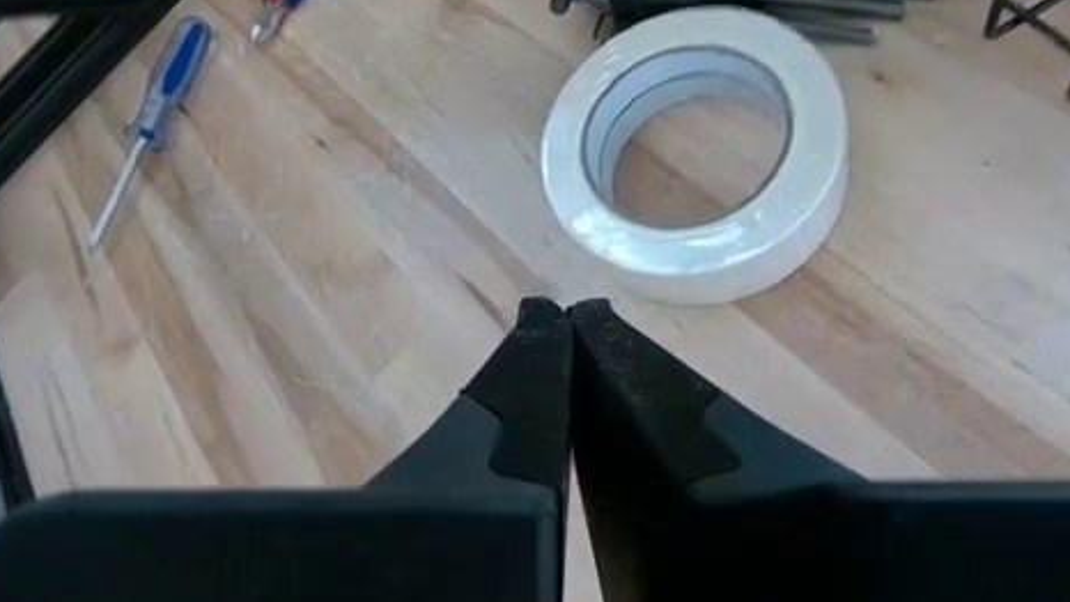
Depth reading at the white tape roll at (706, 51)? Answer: 30.1 cm.
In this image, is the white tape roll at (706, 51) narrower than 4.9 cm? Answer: Nope.
